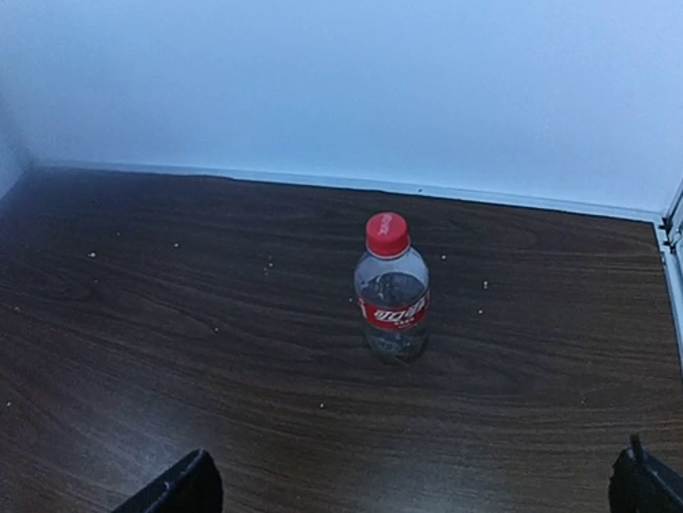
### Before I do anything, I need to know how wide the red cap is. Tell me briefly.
Around 0.030 m across.

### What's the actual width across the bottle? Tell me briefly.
Maybe 0.057 m.

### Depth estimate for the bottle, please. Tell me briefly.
About 0.354 m from the camera.

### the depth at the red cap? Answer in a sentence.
It's about 0.329 m away.

